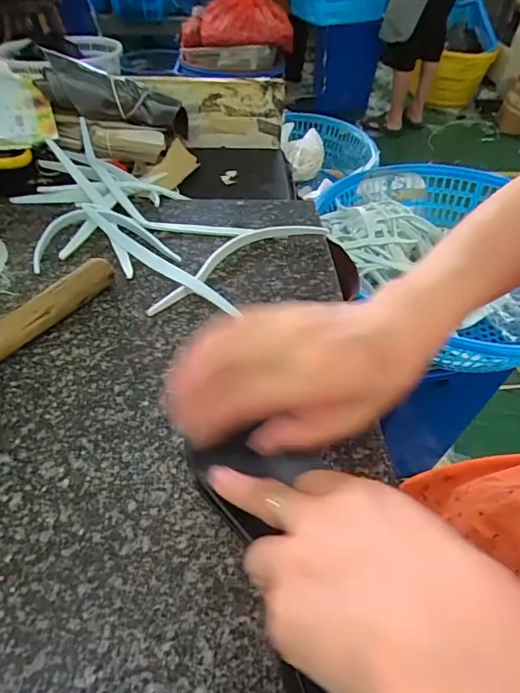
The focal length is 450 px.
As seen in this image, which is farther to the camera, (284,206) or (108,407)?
(284,206)

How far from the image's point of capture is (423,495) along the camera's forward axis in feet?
1.380

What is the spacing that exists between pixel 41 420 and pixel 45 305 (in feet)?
0.305

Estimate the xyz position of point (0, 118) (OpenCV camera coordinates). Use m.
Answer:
(-0.281, -0.247, 0.482)

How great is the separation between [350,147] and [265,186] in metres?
0.781

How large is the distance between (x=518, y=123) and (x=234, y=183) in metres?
2.153

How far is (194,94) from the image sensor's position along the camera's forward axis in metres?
0.564

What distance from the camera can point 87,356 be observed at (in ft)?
1.088

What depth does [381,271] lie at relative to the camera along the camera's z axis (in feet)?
2.479

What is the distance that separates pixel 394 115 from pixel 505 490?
220.4 cm

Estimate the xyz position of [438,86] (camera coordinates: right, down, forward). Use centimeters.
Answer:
(85.4, -124.3, 212.5)

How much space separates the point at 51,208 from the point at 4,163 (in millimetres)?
61

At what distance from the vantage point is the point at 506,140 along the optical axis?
85.14 inches

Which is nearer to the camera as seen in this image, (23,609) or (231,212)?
(23,609)

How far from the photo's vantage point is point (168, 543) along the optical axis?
245 millimetres

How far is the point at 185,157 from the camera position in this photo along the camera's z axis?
0.570m

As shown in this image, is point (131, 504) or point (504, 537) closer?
point (131, 504)

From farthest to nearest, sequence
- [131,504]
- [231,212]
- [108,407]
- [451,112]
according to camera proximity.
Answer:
1. [451,112]
2. [231,212]
3. [108,407]
4. [131,504]

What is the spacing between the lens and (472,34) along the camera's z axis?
1929mm

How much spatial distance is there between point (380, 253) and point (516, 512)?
0.502m

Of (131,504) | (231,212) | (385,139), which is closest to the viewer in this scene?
(131,504)

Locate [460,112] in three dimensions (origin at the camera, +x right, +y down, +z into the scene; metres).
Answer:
(1.014, -1.185, 2.256)

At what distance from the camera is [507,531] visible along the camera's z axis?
327 mm
